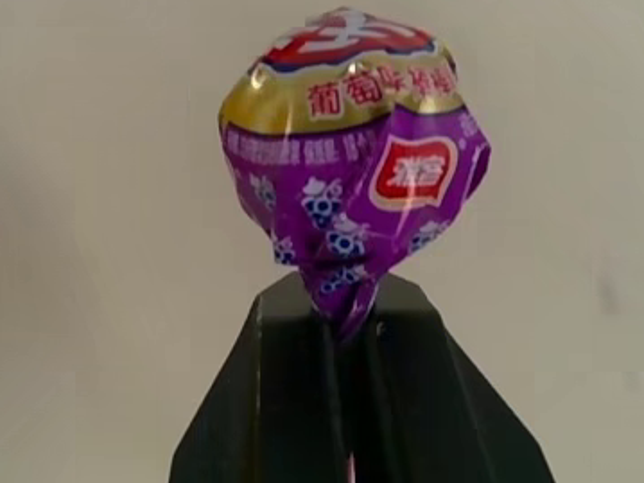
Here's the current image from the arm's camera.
1. Distance of point [309, 428] from the lens, in millimeters?
~66 millimeters
2. Can you tell how far the purple-wrapped ball lollipop located at [354, 162] is from the camera, in millimeters?
~77 millimeters
3. What's the distance from my viewpoint to point [345, 293], in millimeters?
~81 millimeters
4. Say the depth of point [343, 26]. Use millimeters.
~89 millimeters
5. Report the depth value at point [422, 361]. Use millimeters.
~76 millimeters
6. Depth estimate for point [370, 272], please. Use millimeters.
~80 millimeters
7. Point [345, 289] is how far from the camera, in millimeters?
~81 millimeters
